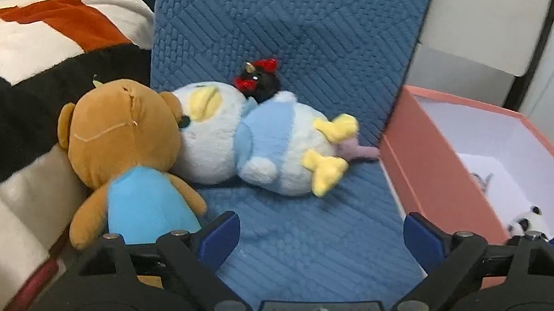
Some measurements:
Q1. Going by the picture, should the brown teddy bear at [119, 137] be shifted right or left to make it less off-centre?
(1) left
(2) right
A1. (2) right

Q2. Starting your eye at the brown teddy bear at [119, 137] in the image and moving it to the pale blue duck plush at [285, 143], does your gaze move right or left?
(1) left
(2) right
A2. (2) right

